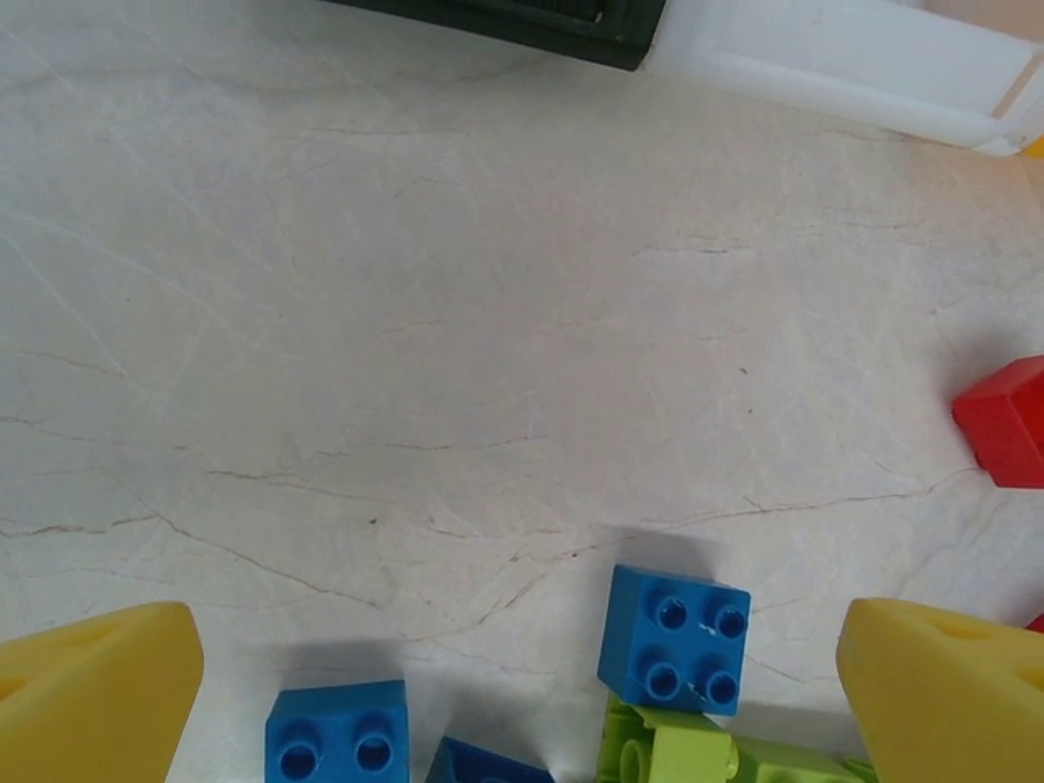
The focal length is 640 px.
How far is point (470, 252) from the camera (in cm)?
18.2
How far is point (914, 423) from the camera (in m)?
0.205
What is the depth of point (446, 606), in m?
0.170
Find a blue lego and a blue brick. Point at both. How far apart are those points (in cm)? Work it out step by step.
Blue lego: at (676, 628), depth: about 15.6 cm
Blue brick: at (465, 757), depth: about 15.1 cm
Offset across the image: about 5.9 cm
Depth offset = 15.6 - 15.1 = 0.5 cm
Total distance = sqrt(offset across the image^2 + depth offset^2) = sqrt(5.9^2 + 0.5^2) = 5.9 cm
